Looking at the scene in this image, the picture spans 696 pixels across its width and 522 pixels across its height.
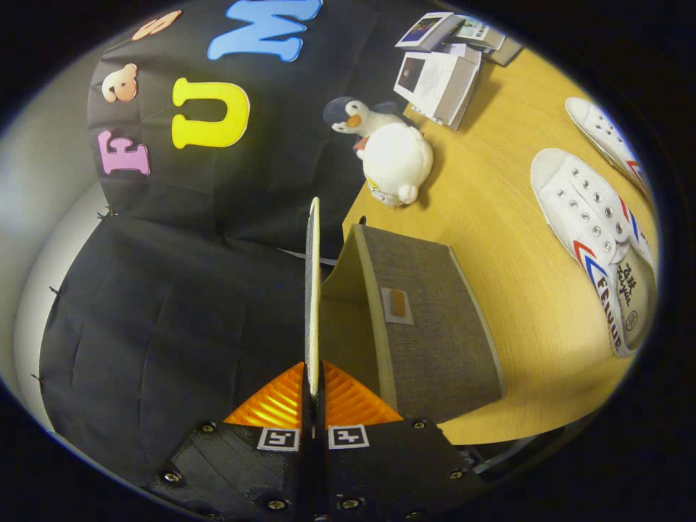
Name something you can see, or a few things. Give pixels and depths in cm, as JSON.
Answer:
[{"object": "grey fabric storage box", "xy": [429, 327], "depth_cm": 21.1}, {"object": "wooden table", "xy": [509, 275], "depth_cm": 24.4}, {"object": "white plush penguin", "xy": [389, 152], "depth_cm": 38.6}]

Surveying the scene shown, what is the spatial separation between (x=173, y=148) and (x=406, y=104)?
0.837m

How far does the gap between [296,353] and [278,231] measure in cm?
59.8

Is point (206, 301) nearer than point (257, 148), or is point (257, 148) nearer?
point (257, 148)

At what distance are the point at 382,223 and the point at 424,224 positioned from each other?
0.178m

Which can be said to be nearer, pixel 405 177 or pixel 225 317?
pixel 405 177

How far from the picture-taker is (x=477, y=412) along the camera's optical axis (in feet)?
0.701

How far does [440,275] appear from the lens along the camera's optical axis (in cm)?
27.9

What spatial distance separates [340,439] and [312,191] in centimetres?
88.4

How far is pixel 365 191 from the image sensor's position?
729mm

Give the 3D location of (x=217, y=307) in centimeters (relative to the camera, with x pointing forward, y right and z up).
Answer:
(80.2, -50.0, -20.3)

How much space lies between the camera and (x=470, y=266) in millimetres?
314

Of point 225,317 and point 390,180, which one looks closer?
point 390,180

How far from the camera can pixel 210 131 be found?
60.1 cm

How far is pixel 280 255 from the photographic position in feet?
3.440

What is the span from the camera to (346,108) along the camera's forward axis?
0.406m

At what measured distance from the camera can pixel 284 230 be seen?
1.008m

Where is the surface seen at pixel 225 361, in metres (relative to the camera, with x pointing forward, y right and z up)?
(0.691, -0.424, -0.411)
